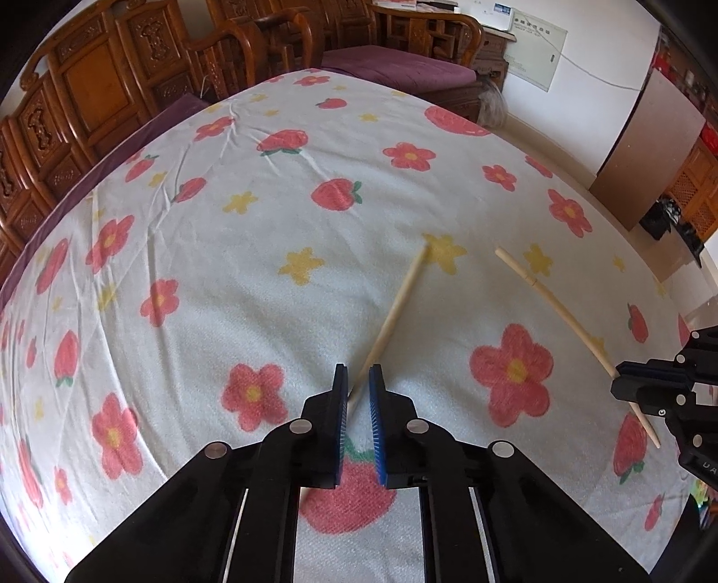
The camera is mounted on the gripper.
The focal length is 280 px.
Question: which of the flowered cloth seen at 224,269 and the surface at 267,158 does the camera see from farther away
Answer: The surface at 267,158 is more distant.

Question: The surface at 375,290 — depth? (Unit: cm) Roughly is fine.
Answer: It's roughly 15 centimetres from the lens.

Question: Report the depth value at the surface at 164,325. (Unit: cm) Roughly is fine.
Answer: The camera is 14 centimetres from the surface at 164,325.

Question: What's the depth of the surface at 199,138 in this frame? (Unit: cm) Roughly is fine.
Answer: Looks like 24 centimetres.

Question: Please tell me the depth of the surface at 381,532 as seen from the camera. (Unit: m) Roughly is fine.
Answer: 0.10 metres or so.

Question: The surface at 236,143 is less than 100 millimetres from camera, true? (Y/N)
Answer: N

